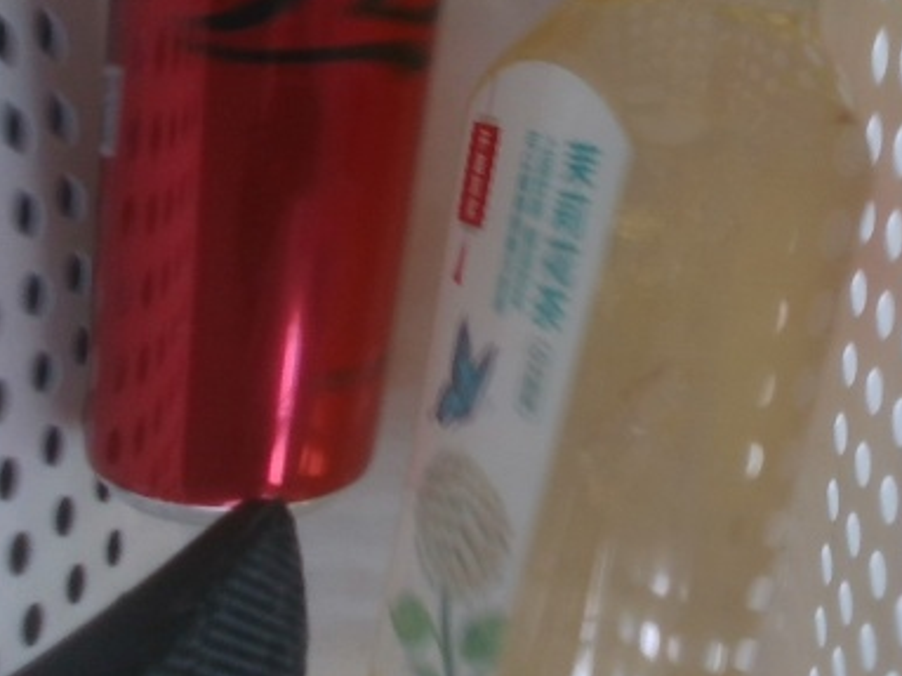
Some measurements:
**Question:** If I want the fingers aimed exactly at the pale-yellow tea bottle at (625, 319), how do I shift them without going forward?
**Answer:** To center the pale-yellow tea bottle at (625, 319) on the tool axis, the gripper moves 0.1cm to the left and 0.5cm up.

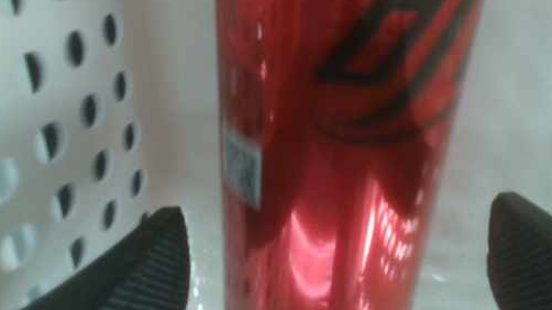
**Question:** If I want the fingers aimed exactly at the dustbin at (51, 112), how do I shift them without going forward?
**Answer:** To center the dustbin at (51, 112) on the tool axis, the gripper moves 7.6cm to the left and 2.3cm up.

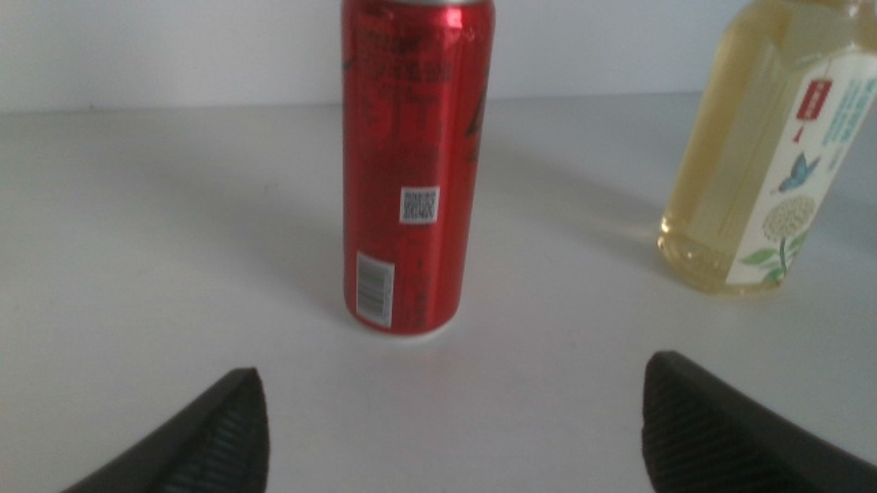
**Question:** If I want the fingers aimed exactly at the tea bottle, how do I shift them without going forward?
**Answer:** To center the tea bottle on the tool axis, the gripper moves 15.3cm to the right and 0.4cm up.

